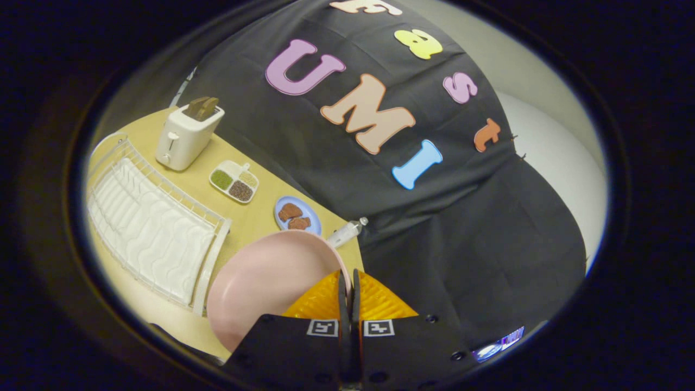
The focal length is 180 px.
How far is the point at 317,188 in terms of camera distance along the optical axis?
86.6 centimetres

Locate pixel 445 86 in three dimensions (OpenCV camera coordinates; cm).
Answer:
(46.4, -64.7, 58.5)

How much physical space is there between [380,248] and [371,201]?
43.4 centimetres

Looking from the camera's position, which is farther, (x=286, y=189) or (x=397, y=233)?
(x=397, y=233)

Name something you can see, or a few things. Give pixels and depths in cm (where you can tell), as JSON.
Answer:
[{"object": "pink plate", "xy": [265, 279]}, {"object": "wooden table", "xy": [250, 218], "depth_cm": 48.5}, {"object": "white dish rack", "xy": [155, 238]}, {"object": "seasoning tray", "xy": [234, 182], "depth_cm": 50.4}]

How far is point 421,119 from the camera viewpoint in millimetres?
695

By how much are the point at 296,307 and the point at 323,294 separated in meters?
0.021

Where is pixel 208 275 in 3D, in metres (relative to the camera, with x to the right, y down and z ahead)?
(-0.252, 0.149, 0.213)

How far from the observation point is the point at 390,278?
3.320 ft

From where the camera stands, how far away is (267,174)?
70.9cm

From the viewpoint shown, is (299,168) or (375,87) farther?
(299,168)

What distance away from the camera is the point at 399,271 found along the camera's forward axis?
1.007 m

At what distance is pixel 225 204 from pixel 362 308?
522 millimetres

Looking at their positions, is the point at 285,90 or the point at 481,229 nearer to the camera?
the point at 285,90

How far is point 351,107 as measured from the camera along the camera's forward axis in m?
0.644

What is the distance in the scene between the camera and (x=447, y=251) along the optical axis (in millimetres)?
873

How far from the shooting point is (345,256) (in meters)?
0.729

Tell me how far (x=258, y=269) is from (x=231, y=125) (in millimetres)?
780
